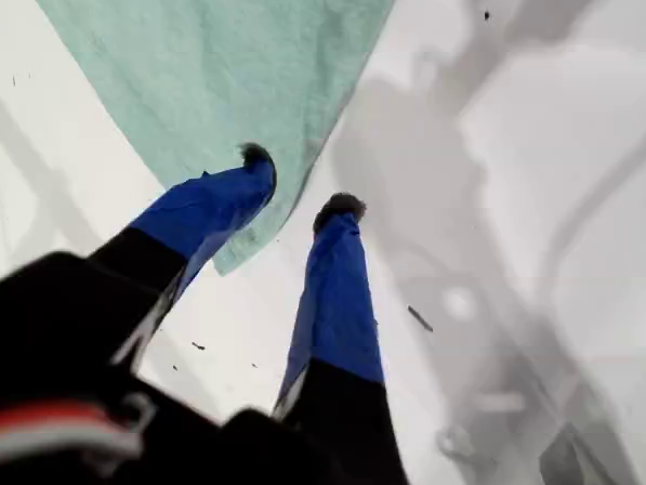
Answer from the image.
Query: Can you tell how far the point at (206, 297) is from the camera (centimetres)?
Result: around 33.2 cm
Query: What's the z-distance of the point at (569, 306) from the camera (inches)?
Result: around 8.6 in
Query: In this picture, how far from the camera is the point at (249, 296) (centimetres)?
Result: around 31.0 cm
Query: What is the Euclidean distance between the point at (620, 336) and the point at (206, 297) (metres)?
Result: around 0.225 m
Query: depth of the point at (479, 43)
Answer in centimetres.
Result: around 20.7 cm
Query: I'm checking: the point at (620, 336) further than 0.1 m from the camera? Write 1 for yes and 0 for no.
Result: 1
